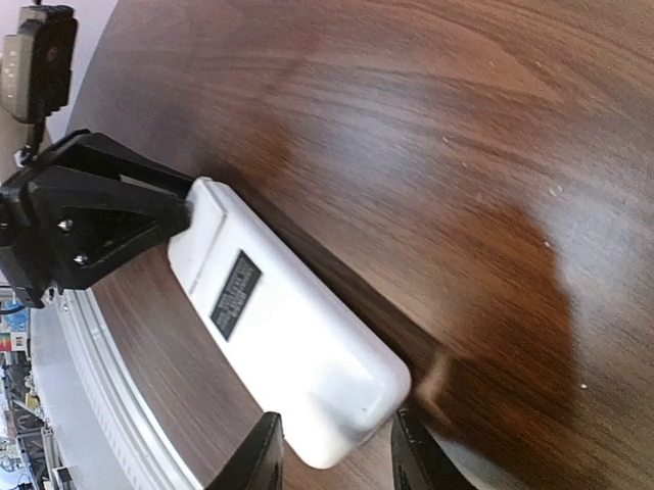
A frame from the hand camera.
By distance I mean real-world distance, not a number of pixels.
As the crow flies, the spot at x=347, y=23 to the spot at x=45, y=273 is 0.19 m.
The distance separating the spot at x=534, y=338 and the spot at x=146, y=405 is roughly 0.26 m.
The spot at x=146, y=405 is at a depth of 0.22 m.
Measured from the camera, the spot at x=536, y=366 is 0.09 m away.
The camera sees the spot at x=528, y=189 at a depth of 0.09 m.
The spot at x=45, y=273 is at a depth of 0.14 m.
Seen from the camera, the spot at x=534, y=338 lies at a depth of 0.09 m.
